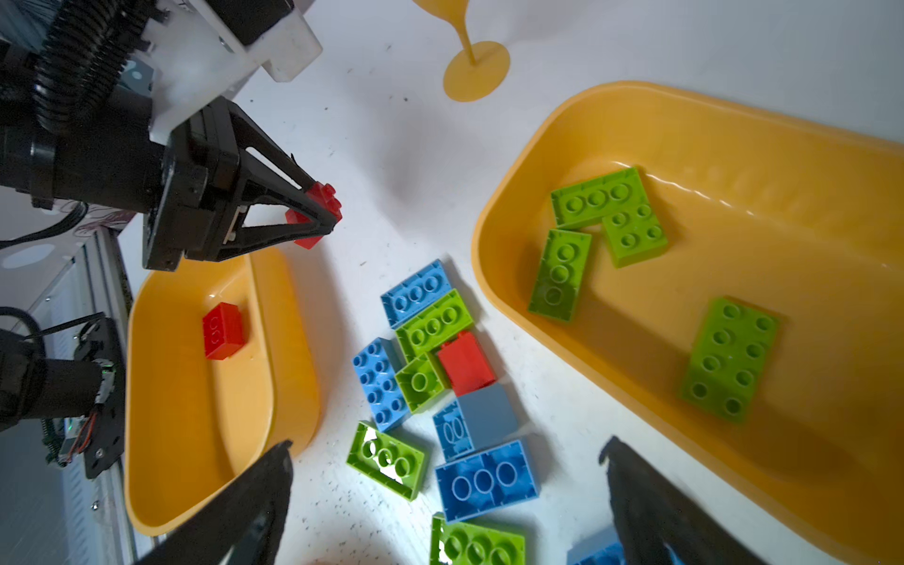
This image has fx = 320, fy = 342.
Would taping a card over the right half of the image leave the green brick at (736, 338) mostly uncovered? no
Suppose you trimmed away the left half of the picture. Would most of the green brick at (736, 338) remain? yes
